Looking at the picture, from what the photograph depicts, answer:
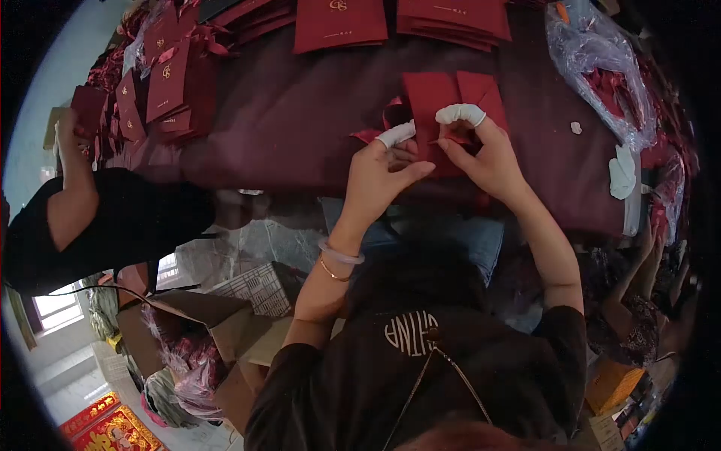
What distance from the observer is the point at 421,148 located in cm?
24.9

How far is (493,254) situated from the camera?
1.615 ft

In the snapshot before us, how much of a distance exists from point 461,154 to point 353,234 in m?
0.158

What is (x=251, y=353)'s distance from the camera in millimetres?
616

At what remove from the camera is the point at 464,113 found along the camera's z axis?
0.189 m

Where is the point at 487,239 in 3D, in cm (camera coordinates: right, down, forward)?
(32.7, 2.4, 49.6)

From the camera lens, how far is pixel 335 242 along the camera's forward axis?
0.914 feet

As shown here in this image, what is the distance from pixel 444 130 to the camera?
22.9 centimetres

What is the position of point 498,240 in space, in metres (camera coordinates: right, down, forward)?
(0.364, 0.027, 0.498)

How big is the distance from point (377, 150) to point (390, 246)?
0.309 m

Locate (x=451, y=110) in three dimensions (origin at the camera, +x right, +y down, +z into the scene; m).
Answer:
(0.099, -0.120, 0.195)

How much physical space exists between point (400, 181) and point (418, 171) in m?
0.024

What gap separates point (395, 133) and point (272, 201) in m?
0.931

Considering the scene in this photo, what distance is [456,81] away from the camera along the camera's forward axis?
0.229 m

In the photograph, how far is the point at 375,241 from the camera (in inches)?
20.95

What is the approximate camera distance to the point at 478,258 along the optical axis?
489 mm
